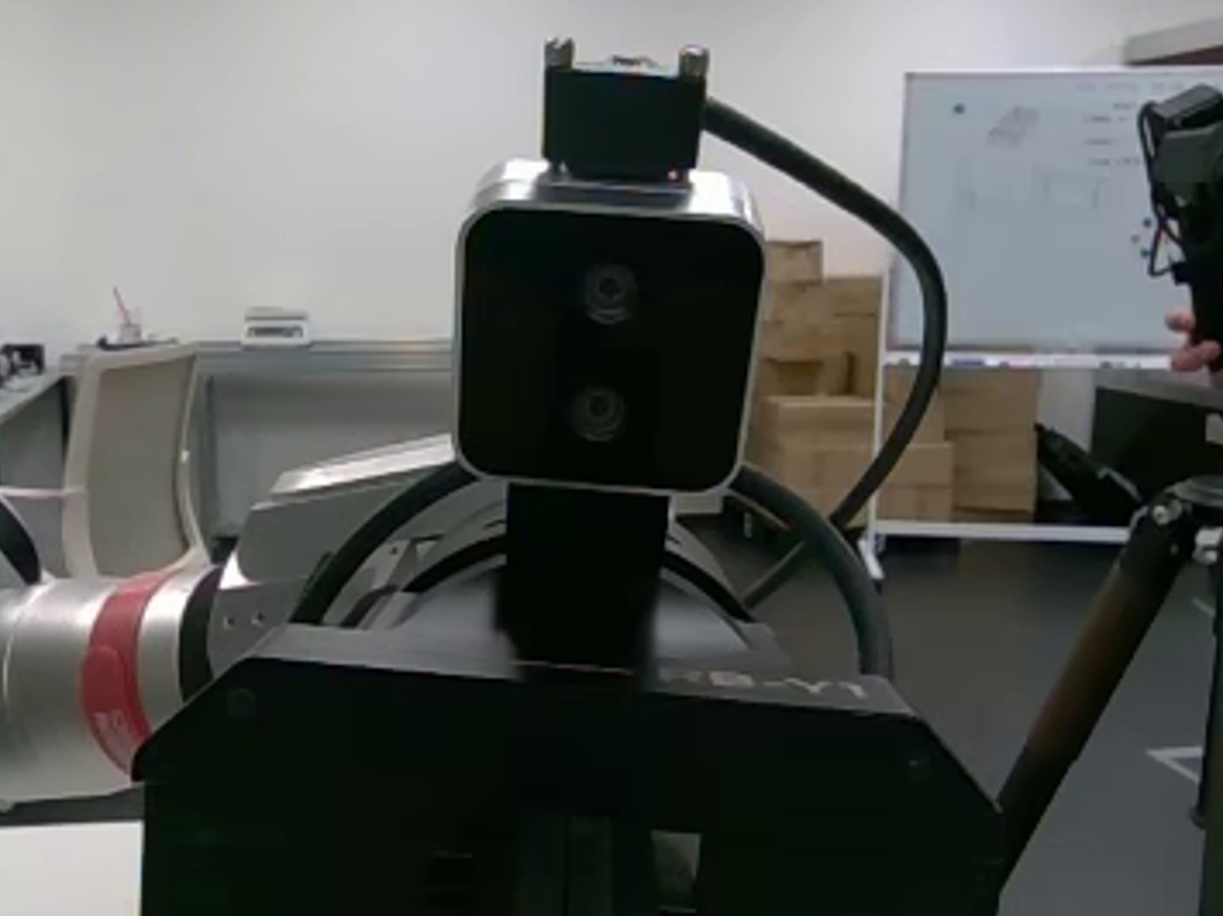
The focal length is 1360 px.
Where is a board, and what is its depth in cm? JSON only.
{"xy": [1038, 215], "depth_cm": 442.1}
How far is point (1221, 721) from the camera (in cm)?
91.3
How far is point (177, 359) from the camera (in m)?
3.067
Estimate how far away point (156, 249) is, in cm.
489.9
